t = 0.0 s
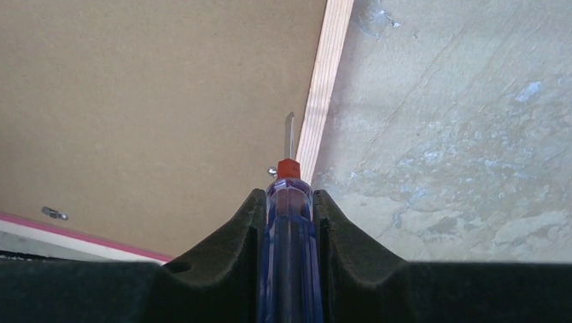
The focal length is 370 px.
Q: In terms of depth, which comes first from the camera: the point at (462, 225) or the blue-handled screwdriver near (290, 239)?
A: the blue-handled screwdriver near (290, 239)
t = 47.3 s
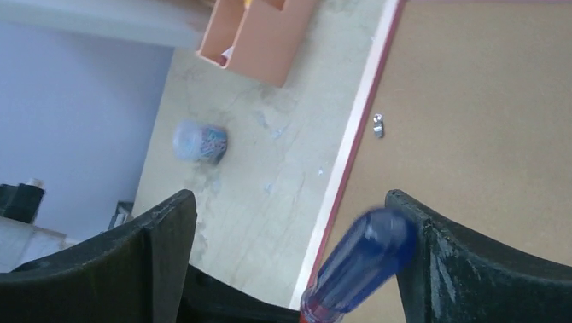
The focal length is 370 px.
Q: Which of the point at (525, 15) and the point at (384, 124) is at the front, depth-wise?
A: the point at (525, 15)
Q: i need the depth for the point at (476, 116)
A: 294 mm
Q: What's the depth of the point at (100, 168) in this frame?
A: 707 mm
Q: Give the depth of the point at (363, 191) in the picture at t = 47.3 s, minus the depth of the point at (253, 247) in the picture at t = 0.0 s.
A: 269 mm
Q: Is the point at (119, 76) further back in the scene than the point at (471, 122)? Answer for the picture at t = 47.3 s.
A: yes
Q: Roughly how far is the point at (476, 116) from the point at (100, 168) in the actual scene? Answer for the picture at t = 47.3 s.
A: 653 mm
